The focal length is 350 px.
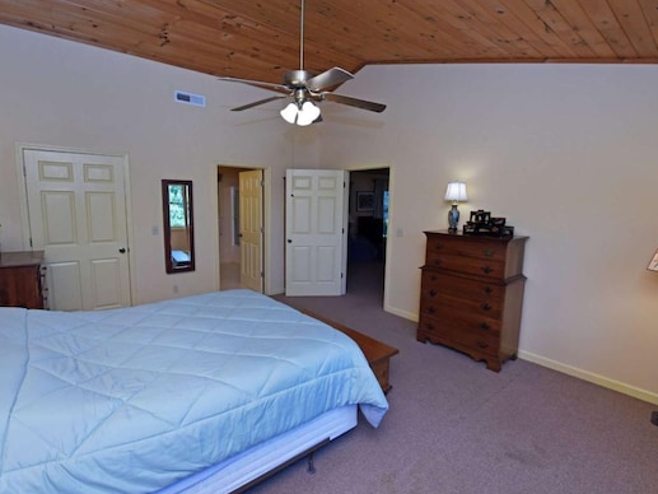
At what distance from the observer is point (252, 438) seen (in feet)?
5.57

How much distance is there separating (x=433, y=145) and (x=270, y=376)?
337cm

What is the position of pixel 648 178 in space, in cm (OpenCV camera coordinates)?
(245, -52, 282)

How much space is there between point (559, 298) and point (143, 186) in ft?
15.3

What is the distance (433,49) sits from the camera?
140 inches

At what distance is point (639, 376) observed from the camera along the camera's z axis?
2.96 m

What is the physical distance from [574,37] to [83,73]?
4.61m

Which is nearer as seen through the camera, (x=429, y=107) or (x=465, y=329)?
(x=465, y=329)

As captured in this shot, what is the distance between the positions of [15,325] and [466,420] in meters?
2.95

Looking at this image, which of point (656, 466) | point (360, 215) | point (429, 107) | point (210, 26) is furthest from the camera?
point (360, 215)

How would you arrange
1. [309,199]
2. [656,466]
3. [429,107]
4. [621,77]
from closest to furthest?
1. [656,466]
2. [621,77]
3. [429,107]
4. [309,199]

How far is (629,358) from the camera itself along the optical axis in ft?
9.84

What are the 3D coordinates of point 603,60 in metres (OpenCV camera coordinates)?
(2.19, -1.49, 2.91)

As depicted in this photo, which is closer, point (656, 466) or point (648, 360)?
point (656, 466)

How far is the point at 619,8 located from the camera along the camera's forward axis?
83.2 inches

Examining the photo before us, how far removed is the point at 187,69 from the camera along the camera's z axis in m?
4.40

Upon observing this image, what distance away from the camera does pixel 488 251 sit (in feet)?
10.8

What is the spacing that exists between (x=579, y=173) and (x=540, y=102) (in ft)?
2.43

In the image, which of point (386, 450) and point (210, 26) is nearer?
point (386, 450)

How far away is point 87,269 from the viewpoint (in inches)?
160

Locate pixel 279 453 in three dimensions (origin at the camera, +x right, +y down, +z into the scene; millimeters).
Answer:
(-273, 1117, 1913)

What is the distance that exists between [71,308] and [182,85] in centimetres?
300

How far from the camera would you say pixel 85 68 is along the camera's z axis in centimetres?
374
